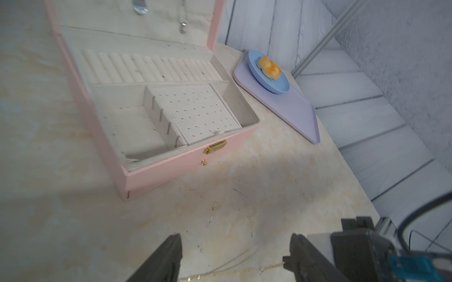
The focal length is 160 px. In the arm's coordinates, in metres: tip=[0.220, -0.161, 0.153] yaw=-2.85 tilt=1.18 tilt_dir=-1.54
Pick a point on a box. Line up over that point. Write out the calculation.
Box: at (167, 113)
Where the gripper would land: (169, 257)
Offset right in the image ≈ -0.054 m
Offset up in the image ≈ 0.138 m
Image right, in the arm's axes = (cos(yaw), sin(yaw)) = (cos(-2.85), sin(-2.85)) = (-0.958, -0.287)
Image up, in the arm's axes = (-sin(yaw), cos(yaw)) = (0.287, -0.958)
Move = offset right * image right + offset up * image up = -0.054 * (-0.958, -0.287) + 0.138 * (0.287, -0.958) = (0.091, -0.117) m
Target = tip + move = (0.220, -0.161) + (0.091, -0.117) = (0.311, -0.278) m
Distance to move = sqrt(0.091^2 + (-0.117)^2) = 0.148 m
Lined up before the move (within 0.02 m)? 0.148 >= 0.02, so no
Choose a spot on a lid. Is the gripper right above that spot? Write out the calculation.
Lid: at (110, 16)
Where the gripper would land: (169, 257)
Offset right in the image ≈ -0.148 m
Offset up in the image ≈ 0.223 m
Image right, in the arm's axes = (cos(yaw), sin(yaw)) = (cos(-2.85), sin(-2.85)) = (-0.958, -0.287)
Image up, in the arm's axes = (-sin(yaw), cos(yaw)) = (0.287, -0.958)
Move = offset right * image right + offset up * image up = -0.148 * (-0.958, -0.287) + 0.223 * (0.287, -0.958) = (0.206, -0.171) m
Target = tip + move = (0.220, -0.161) + (0.206, -0.171) = (0.426, -0.332) m
Distance to move = sqrt(0.206^2 + (-0.171)^2) = 0.268 m
Lined up (within 0.02 m)? 0.268 >= 0.02, so no
